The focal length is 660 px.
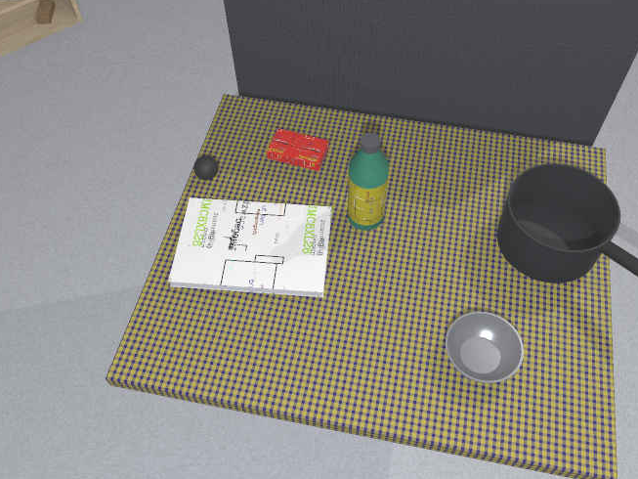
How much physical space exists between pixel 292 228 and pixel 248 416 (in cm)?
85.0

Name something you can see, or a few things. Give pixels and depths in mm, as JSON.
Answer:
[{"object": "pot", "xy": [572, 224], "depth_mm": 1092}, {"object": "box", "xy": [298, 150], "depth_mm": 1173}, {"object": "ball", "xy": [205, 167], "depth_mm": 1132}, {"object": "book", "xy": [253, 247], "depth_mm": 1064}]

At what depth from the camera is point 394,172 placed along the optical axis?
116.7cm

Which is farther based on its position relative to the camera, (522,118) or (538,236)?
(522,118)

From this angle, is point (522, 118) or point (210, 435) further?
point (210, 435)

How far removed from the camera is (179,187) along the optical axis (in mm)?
2204

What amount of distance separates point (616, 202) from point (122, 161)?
171.4 cm

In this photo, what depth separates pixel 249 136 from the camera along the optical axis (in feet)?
4.009

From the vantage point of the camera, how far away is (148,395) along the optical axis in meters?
1.800

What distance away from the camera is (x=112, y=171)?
2247mm

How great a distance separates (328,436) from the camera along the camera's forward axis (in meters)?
1.726

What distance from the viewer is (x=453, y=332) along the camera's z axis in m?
0.967

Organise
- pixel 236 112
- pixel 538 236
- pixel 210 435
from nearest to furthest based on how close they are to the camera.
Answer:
pixel 538 236 → pixel 236 112 → pixel 210 435

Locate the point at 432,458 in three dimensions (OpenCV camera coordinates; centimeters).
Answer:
(29.3, 56.7, 168.7)

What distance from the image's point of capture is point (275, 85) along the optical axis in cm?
137.9

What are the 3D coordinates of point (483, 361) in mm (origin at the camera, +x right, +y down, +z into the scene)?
(241, 179, 959)

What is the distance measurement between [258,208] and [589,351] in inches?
22.34

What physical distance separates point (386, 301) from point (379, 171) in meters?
0.203
